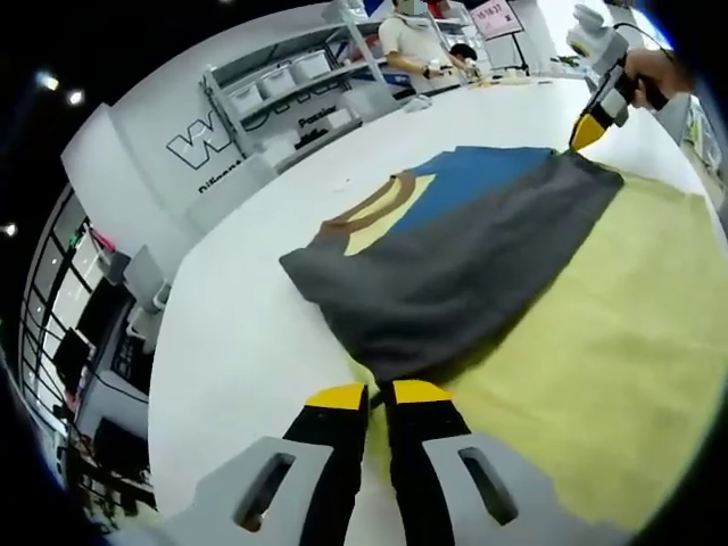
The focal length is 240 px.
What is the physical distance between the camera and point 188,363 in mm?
219

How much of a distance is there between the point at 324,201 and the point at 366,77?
302.2 centimetres

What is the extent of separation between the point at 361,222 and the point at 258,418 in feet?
0.68

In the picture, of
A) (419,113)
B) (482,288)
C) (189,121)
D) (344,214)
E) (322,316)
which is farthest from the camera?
(189,121)

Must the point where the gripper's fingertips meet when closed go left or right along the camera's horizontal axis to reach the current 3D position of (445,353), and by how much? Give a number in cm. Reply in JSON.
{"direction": "right", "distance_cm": 4.2}

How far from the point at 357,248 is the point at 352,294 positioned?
0.07 metres

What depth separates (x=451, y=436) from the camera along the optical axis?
0.198 feet

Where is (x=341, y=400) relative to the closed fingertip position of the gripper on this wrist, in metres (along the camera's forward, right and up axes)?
(-0.038, -0.008, -0.001)

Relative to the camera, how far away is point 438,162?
0.29 m

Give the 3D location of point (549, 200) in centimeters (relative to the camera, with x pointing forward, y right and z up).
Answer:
(14.8, 14.6, 5.8)

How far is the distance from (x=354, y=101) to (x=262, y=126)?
1.00m

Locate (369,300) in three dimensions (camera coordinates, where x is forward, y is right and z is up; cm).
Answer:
(14.7, 0.0, -1.7)

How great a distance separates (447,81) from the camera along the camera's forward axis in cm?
113.0

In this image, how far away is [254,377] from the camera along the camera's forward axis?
165 millimetres

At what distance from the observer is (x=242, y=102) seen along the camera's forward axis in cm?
140.4

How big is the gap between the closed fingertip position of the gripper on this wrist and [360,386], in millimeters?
24

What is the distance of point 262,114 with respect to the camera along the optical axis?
193.0 cm

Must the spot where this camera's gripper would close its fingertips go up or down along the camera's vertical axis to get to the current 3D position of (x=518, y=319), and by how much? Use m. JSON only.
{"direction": "up", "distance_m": 0.025}

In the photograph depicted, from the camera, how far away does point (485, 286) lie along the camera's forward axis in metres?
0.13

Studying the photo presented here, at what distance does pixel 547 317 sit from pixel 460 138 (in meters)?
0.37

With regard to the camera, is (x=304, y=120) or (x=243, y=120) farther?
(x=304, y=120)

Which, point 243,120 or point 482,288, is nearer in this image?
point 482,288

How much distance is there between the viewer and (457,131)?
0.39 m

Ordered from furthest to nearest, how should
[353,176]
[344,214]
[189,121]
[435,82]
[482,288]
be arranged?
[189,121]
[435,82]
[353,176]
[344,214]
[482,288]

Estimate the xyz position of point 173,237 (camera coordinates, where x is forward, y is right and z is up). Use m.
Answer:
(1.705, -1.844, 0.333)

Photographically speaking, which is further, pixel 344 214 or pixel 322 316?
pixel 344 214

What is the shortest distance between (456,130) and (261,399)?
20.52 inches
